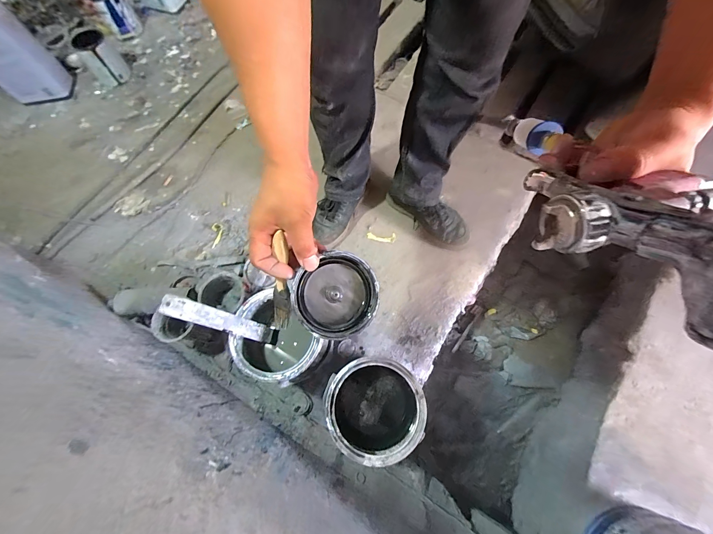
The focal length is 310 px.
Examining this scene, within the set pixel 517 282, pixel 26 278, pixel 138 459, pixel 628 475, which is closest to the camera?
pixel 138 459

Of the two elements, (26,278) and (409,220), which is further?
(409,220)

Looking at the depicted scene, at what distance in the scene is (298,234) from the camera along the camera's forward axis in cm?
30.6

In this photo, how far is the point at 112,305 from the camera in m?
0.696

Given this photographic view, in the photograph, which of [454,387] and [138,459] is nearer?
[138,459]

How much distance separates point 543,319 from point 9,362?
1149mm

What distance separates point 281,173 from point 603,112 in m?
0.929

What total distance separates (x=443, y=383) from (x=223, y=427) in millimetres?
632

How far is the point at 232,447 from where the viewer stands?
1.521 ft

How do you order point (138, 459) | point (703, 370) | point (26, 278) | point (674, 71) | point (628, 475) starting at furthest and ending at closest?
point (703, 370) > point (628, 475) > point (26, 278) > point (138, 459) > point (674, 71)

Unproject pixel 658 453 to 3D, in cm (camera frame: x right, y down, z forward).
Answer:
(63.7, 39.3, 64.6)

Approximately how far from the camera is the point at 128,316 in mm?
732

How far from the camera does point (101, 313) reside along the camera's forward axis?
0.652m

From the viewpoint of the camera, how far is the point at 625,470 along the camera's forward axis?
642 millimetres

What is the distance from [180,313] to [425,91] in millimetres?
576

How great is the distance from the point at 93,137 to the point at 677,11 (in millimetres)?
1403

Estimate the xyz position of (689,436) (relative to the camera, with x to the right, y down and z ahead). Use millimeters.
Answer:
(722, 367, 663)

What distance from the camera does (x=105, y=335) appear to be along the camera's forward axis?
553 millimetres

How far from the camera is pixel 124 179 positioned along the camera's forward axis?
0.926m

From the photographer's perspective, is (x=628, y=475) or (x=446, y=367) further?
(x=446, y=367)

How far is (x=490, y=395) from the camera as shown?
2.957 ft

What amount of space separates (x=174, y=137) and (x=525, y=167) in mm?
1094

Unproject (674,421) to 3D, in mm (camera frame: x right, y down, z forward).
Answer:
(700, 341, 675)
